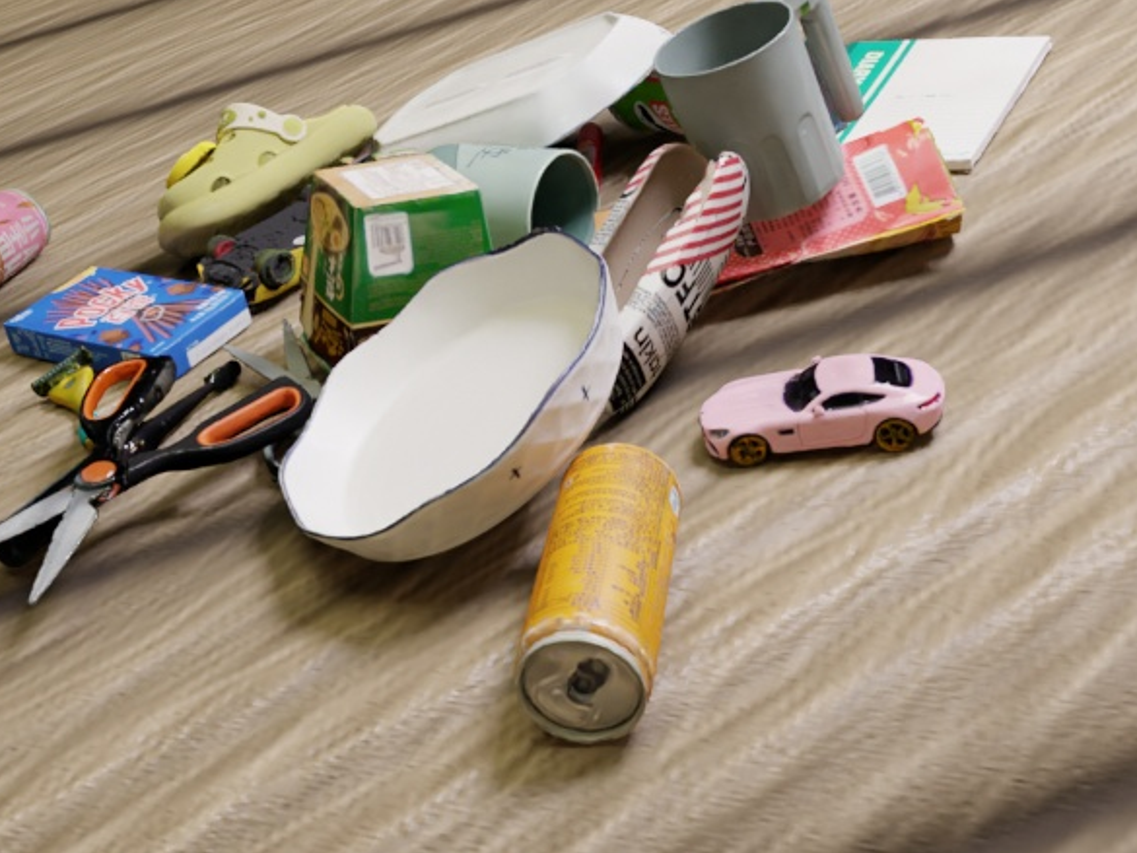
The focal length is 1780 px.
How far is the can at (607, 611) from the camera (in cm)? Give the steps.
Edges: (640, 446), (566, 741)
True size parallel to the image plane ≈ 13.4 cm
Apparent size = √((640 − 566)² + (741 − 446)²) = 304 px
Distance = focal length × true size ÷ apparent size = 1780 × 13.4 ÷ 304 = 78.5 cm
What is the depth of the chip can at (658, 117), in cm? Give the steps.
Edges: (610, 113), (860, 96)
True size parallel to the image plane ≈ 16.8 cm
Apparent size = √((860 − 610)² + (113 − 96)²) = 251 px
Distance = focal length × true size ÷ apparent size = 1780 × 16.8 ÷ 251 = 119.1 cm
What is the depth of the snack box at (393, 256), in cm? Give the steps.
Edges: (334, 167), (334, 364)
True size parallel to the image plane ≈ 11.7 cm
Apparent size = 364 − 167 = 197 px
Distance = focal length × true size ÷ apparent size = 1780 × 11.7 ÷ 197 = 105.7 cm
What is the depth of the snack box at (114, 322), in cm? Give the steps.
Edges: (12, 316), (233, 339)
True size parallel to the image plane ≈ 14.8 cm
Apparent size = √((233 − 12)² + (339 − 316)²) = 222 px
Distance = focal length × true size ÷ apparent size = 1780 × 14.8 ÷ 222 = 118.7 cm
